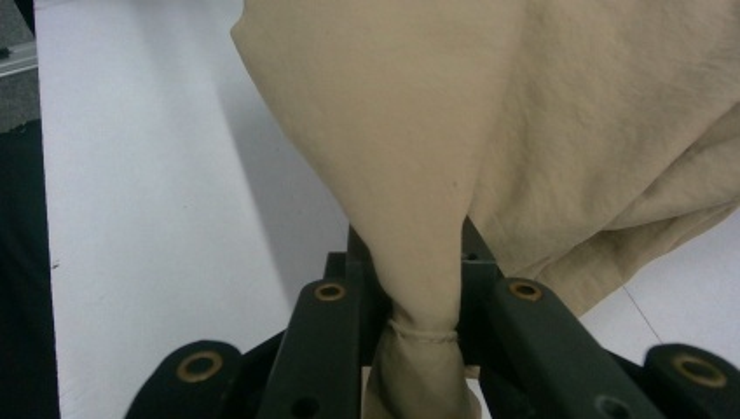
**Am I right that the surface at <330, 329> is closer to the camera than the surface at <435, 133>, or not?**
yep

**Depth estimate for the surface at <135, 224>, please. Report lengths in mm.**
Maybe 151 mm.

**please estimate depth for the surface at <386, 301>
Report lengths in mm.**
It's roughly 80 mm from the lens.

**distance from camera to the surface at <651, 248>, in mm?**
It's roughly 144 mm from the lens.

